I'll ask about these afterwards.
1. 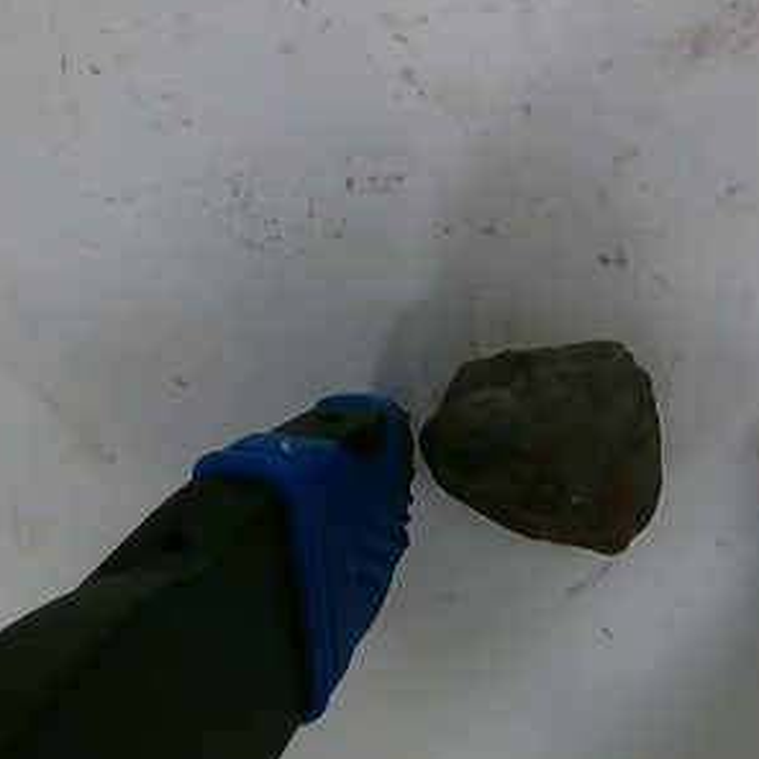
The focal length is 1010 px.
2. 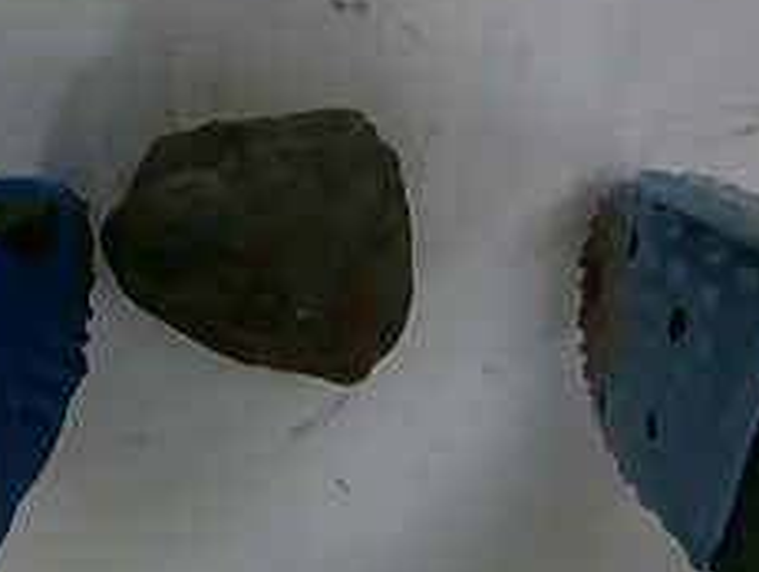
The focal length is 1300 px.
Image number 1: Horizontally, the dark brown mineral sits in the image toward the right.
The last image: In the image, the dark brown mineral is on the left.
